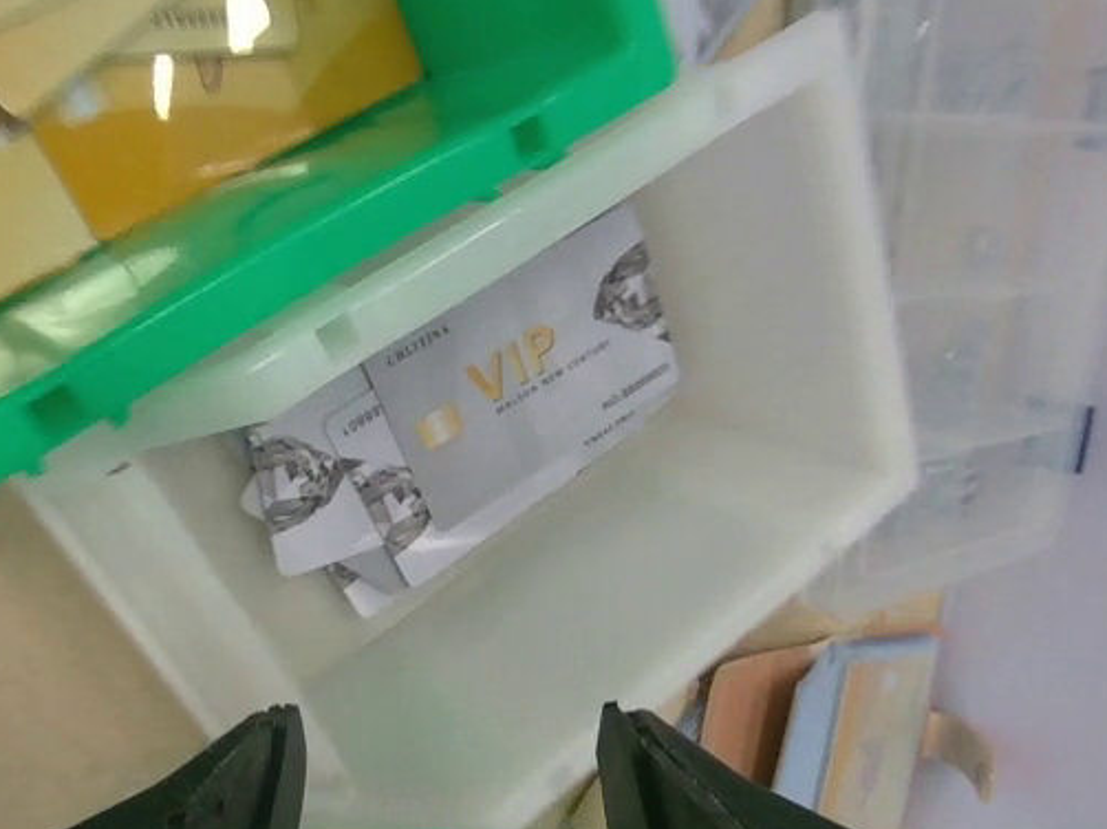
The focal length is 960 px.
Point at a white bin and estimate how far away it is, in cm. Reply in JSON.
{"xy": [453, 691], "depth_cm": 23.6}
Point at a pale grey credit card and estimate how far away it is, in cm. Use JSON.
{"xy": [517, 373], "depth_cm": 24.8}
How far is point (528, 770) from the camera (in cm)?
21.0
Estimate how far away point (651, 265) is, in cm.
25.7
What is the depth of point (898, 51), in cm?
25.8
